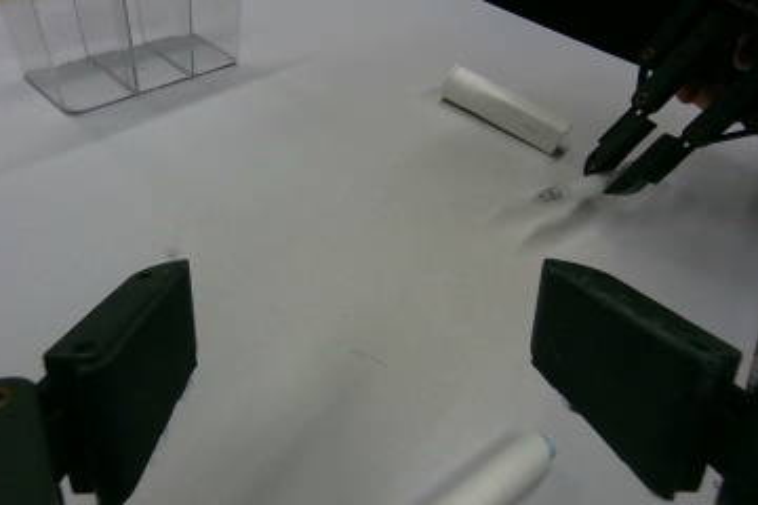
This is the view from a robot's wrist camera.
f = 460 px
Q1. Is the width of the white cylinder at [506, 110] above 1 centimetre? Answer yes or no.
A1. Yes

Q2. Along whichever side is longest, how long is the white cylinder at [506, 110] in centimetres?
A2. Approx. 8.7 centimetres

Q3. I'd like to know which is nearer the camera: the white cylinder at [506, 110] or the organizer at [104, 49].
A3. The organizer

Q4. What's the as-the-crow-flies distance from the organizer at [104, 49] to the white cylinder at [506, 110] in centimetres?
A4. Approx. 25.2 centimetres

